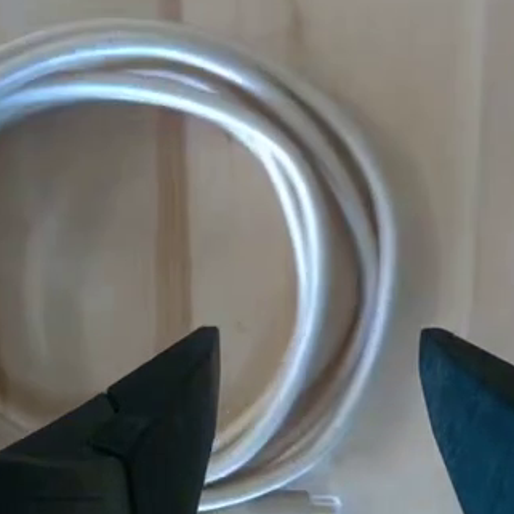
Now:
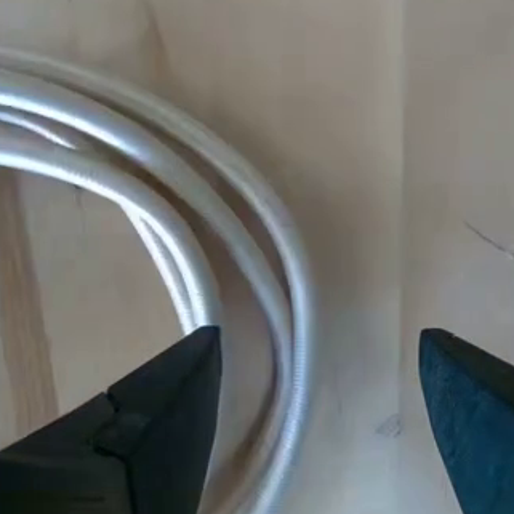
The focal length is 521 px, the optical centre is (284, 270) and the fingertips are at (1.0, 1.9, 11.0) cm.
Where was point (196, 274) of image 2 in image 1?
[310, 207]
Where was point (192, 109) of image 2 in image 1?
[319, 82]
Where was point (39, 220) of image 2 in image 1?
[195, 163]
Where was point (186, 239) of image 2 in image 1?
[304, 175]
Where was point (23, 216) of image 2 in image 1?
[185, 161]
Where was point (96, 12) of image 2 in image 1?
[256, 6]
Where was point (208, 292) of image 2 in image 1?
[324, 222]
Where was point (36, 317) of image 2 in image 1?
[183, 244]
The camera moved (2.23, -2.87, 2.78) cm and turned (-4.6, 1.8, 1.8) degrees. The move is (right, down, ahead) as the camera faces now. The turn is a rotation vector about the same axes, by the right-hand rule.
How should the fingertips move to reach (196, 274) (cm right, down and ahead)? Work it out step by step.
Same point in image 1: (310, 207)
Lens distortion: small
With the camera's turn undone = (310, 207) rotated by (4.6, -1.8, -1.8) degrees = (291, 164)
Shift in y = 164 - 274 = -110 px
Pixels from centre = 164 - 270 = -106 px
Depth = (focal length × move down - pixels from centre × move ahead) / shift = (521 × (-2.87) - (-106) × 2.78) / (-110) = (-1495.27 - (-294.68)) / (-110) = -1200.59 / (-110) = 10.9 cm
Right of the camera = (x - centre x) × depth / focal length = (196 - 284) × 10.9 / 521 = -1.8 cm
Down from the camera = (y - centre y) × depth / focal length = (274 - 270) × 10.9 / 521 = 0.1 cm
From the fingertips = (right, down, depth) - fingertips = (-1.8, 0.1, 10.9) - (1.0, 1.9, 11.0) = (-2.8, -1.8, -0.1) cm
Between the fingers? maybe
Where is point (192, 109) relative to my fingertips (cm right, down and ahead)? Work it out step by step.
Same point in image 1: (319, 82)
Lens distortion: small
With the camera's turn undone = (319, 82) rotated by (4.6, -1.8, -1.8) degrees = (297, 33)
Shift in x = 297 - 192 = 105 px
Pixels from centre = 297 - 284 = 13 px
Depth = (focal length × move right - pixels from centre × move ahead) / shift = (521 × 2.23 - 13 × 2.78) / 105 = (1161.83 - 36.14) / 105 = 1125.69 / 105 = 10.7 cm
Right of the camera = (x - centre x) × depth / focal length = (192 - 284) × 10.7 / 521 = -1.9 cm
Down from the camera = (y - centre y) × depth / focal length = (109 - 270) × 10.7 / 521 = -3.3 cm
From the fingertips = (right, down, depth) - fingertips = (-1.9, -3.3, 10.7) - (1.0, 1.9, 11.0) = (-2.9, -5.2, -0.3) cm
Between the fingers? no
